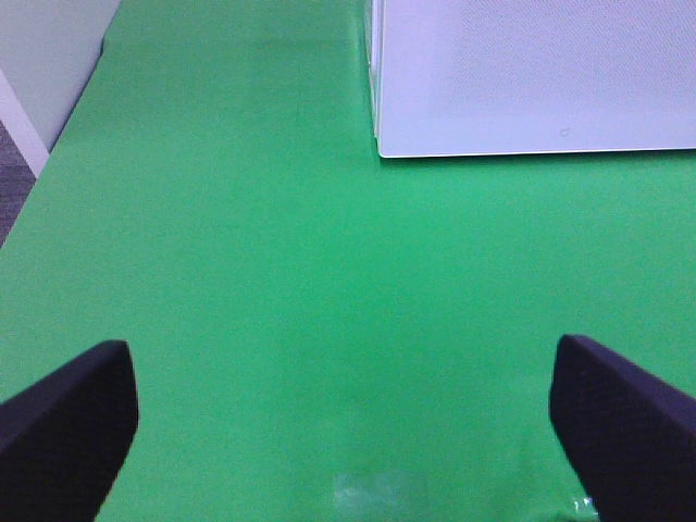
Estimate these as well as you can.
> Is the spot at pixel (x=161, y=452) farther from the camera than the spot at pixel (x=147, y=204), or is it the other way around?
The spot at pixel (x=147, y=204).
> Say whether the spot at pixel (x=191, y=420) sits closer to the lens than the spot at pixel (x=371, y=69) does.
Yes.
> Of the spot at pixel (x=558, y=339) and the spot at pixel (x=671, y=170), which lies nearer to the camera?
The spot at pixel (x=558, y=339).
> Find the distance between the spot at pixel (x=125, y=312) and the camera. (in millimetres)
443 mm.
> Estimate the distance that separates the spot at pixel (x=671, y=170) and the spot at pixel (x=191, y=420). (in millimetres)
500 mm.
